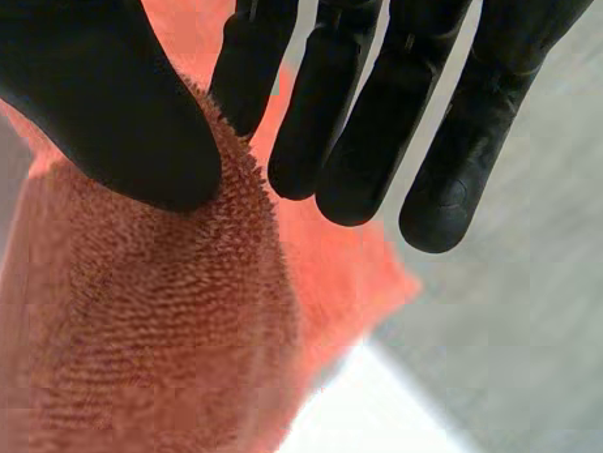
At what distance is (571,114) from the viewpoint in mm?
519

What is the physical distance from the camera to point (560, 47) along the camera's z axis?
512 mm

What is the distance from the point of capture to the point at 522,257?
0.552 m

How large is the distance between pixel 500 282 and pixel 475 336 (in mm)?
67

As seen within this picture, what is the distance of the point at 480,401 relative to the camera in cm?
58.6

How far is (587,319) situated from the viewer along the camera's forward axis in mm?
541

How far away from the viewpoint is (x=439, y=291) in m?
0.583

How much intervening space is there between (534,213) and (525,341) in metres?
0.139

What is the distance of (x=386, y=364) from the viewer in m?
0.614

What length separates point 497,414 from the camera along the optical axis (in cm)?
58.2

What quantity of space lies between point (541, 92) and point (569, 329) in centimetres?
24.7

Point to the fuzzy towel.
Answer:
(149, 372)

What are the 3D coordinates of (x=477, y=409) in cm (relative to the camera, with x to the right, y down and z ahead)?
(19.9, 20.8, 58.8)

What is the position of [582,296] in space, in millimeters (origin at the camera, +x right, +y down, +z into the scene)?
(289, 73, 540)

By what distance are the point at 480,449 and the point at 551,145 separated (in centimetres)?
34.7
